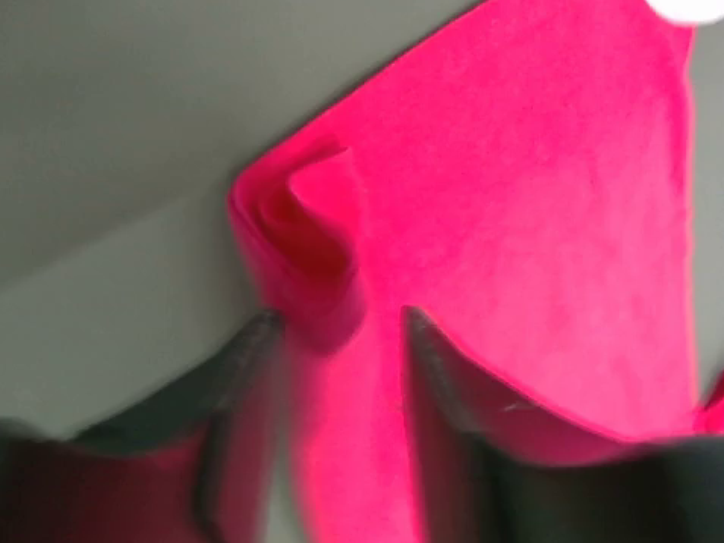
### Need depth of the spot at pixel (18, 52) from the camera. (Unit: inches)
Approximately 5.5 inches.

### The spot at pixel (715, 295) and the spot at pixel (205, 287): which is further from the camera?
The spot at pixel (715, 295) lies farther out.

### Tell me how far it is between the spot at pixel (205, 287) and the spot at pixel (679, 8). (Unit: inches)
They're about 5.8 inches apart.

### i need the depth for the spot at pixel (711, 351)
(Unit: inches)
19.5 inches from the camera.

